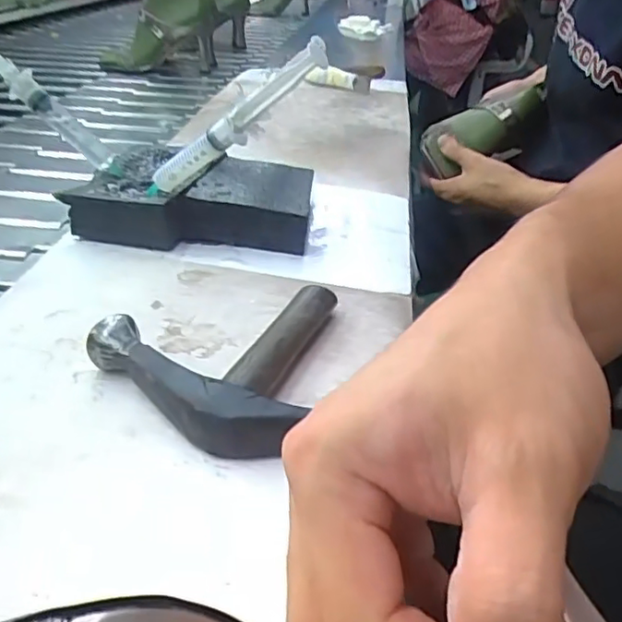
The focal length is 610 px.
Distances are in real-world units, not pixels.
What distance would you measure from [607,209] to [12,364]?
28.9 centimetres

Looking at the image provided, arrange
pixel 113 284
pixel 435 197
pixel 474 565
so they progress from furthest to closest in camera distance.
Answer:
pixel 435 197, pixel 113 284, pixel 474 565

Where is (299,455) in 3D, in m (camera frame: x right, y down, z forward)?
(-0.003, 0.039, 0.166)

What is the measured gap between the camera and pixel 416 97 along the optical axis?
2.25 m

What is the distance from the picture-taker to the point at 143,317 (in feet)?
1.18

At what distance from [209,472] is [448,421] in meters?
0.14

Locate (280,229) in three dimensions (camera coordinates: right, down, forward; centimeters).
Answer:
(-2.1, -5.7, 42.7)

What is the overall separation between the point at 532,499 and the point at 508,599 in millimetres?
23

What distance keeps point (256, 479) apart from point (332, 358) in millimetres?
92

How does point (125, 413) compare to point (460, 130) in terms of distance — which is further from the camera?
point (460, 130)

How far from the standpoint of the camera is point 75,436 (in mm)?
279

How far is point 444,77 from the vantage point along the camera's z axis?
7.214 feet

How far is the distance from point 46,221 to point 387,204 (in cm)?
32.4

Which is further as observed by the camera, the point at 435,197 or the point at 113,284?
the point at 435,197

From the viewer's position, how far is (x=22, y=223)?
59.3 cm

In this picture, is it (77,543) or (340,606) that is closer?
(340,606)

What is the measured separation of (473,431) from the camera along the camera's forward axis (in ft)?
0.51

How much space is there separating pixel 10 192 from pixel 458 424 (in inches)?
25.14

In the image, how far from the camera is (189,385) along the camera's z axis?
0.903ft

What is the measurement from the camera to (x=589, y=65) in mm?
653

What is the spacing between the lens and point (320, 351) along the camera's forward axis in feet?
1.12

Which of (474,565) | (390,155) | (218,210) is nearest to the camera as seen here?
(474,565)

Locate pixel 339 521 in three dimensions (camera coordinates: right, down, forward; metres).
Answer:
(0.007, 0.054, 0.157)
